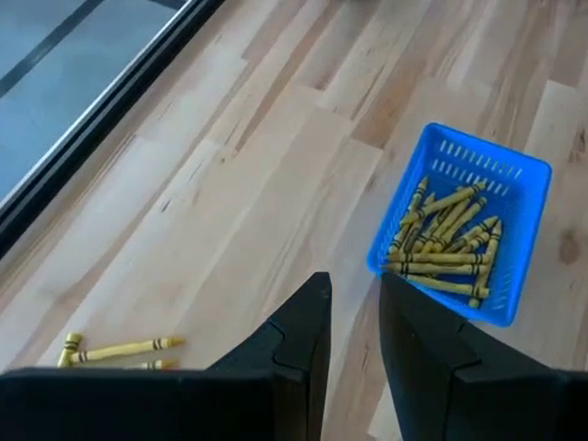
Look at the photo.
Given the spot at [434, 49] and the spot at [433, 322], the farther one from the lens is the spot at [434, 49].
The spot at [477, 120] lies at roughly 42 centimeters from the camera.
The distance between the lens and the spot at [53, 116] is 163 centimeters.
From where the picture was taken, the spot at [496, 65] is about 45 centimeters away.
Looking through the camera, the spot at [91, 168] is about 42 centimeters away.
The spot at [462, 196] lies at a distance from the spot at [53, 116] of about 173 centimeters.
